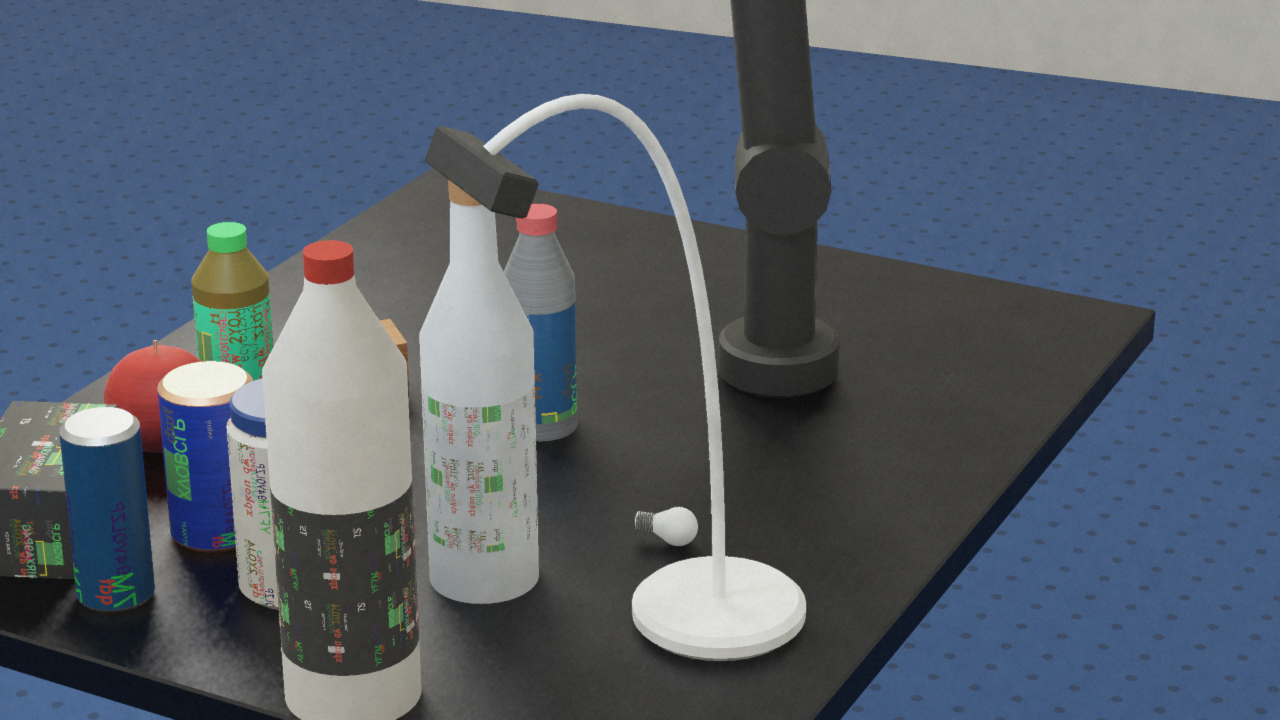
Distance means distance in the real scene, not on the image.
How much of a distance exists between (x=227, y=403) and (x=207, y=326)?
0.253 metres

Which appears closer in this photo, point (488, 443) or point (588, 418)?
point (488, 443)

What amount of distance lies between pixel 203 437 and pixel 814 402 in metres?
0.507

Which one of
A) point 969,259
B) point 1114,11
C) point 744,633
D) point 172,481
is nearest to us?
point 744,633

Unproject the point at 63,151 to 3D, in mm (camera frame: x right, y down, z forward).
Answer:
(-934, -338, 4445)

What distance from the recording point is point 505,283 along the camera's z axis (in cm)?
180.6

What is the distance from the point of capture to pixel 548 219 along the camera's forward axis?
6.659ft

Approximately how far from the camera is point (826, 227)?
4147mm

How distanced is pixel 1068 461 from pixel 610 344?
4.415 ft

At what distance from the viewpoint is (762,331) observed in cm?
215.4

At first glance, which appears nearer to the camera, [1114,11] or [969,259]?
[969,259]

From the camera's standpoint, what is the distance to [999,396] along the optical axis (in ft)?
7.080

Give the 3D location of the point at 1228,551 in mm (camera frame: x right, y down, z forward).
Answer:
(698, 227, 3253)

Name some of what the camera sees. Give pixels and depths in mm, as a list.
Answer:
- bottle (232,302): 2118 mm

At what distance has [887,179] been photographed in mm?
4321

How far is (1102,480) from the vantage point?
11.202 feet

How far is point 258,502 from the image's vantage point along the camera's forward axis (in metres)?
1.828

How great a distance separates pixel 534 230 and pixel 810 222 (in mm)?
219
